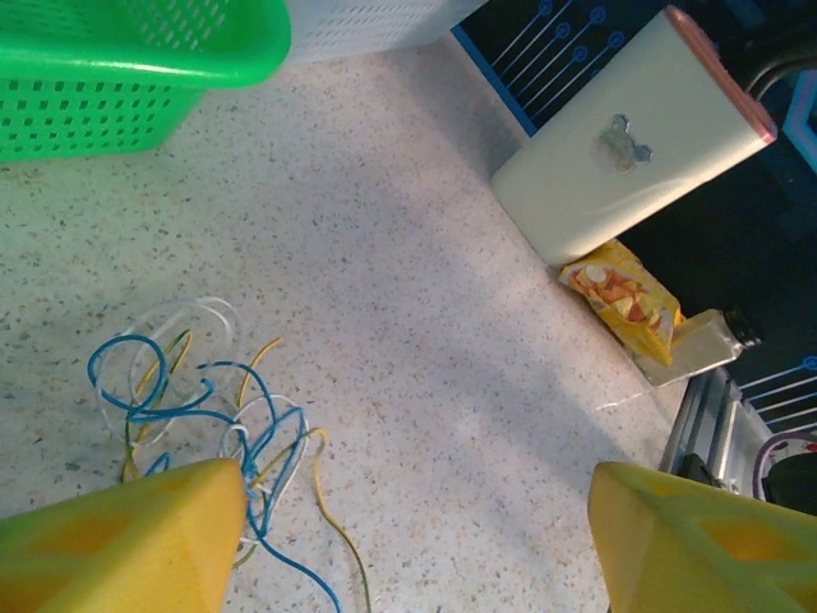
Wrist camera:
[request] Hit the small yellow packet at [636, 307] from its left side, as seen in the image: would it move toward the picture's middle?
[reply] no
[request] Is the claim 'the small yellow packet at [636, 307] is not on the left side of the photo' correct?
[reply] yes
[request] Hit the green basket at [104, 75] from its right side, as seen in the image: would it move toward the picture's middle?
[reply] no
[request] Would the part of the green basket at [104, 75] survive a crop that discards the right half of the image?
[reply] yes
